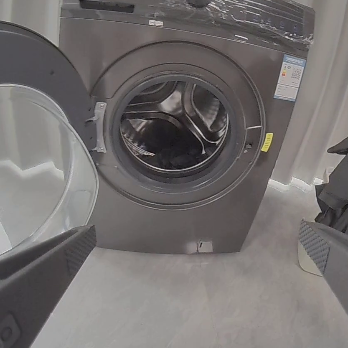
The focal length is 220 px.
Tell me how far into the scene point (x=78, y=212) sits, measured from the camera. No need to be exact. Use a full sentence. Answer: The distance from the camera to point (x=78, y=212) is 39 cm.
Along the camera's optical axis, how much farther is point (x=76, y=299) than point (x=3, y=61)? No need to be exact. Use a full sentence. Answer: The camera's distance to point (x=76, y=299) is greater than its distance to point (x=3, y=61) by 38 cm.
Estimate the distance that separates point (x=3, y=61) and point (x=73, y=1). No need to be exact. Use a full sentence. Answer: Measured point to point, point (x=3, y=61) and point (x=73, y=1) are 23 cm apart.
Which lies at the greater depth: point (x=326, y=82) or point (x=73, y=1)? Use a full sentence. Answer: Comparing point (x=73, y=1) and point (x=326, y=82), the more distant object is point (x=326, y=82).
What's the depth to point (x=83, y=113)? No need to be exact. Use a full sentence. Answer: Point (x=83, y=113) appears at a camera distance of 41 cm.
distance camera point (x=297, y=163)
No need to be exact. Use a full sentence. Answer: From where the picture was taken, point (x=297, y=163) is about 113 cm away.
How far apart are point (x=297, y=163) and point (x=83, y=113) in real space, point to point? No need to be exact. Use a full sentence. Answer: From point (x=297, y=163) to point (x=83, y=113) it is 114 cm.
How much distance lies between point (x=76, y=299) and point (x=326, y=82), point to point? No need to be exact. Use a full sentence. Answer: A string stretched from point (x=76, y=299) to point (x=326, y=82) would measure 133 cm.
